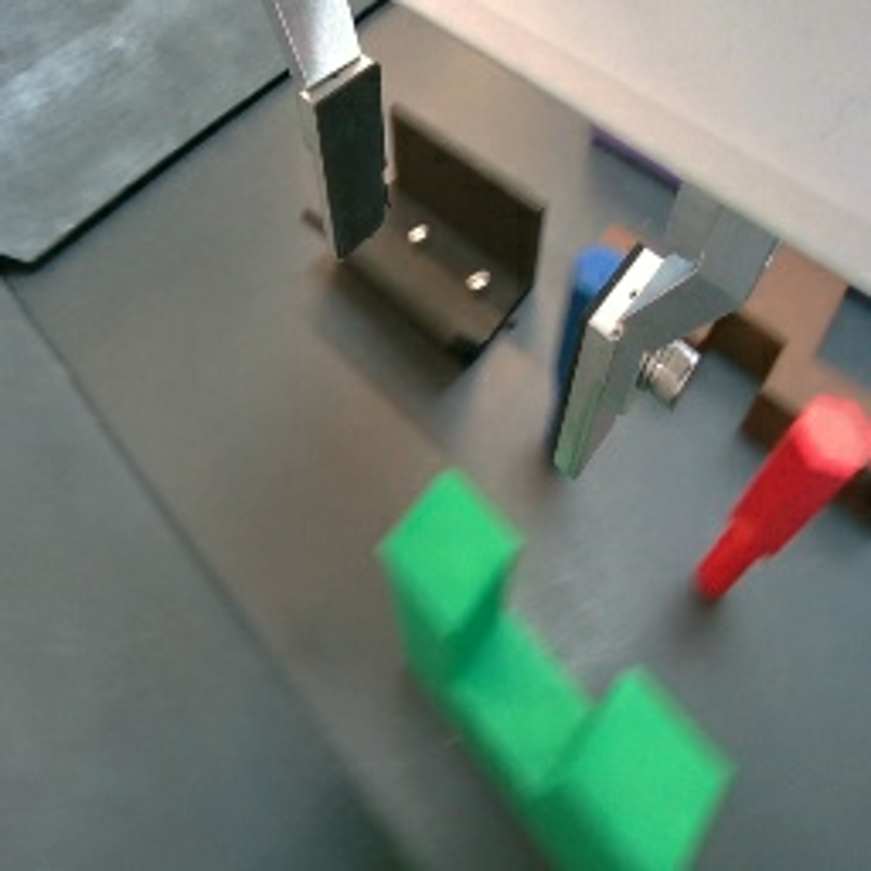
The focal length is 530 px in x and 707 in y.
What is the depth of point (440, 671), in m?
0.193
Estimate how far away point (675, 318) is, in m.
0.098
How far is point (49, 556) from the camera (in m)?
0.223
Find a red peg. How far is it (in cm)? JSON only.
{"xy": [831, 440], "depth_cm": 17.4}
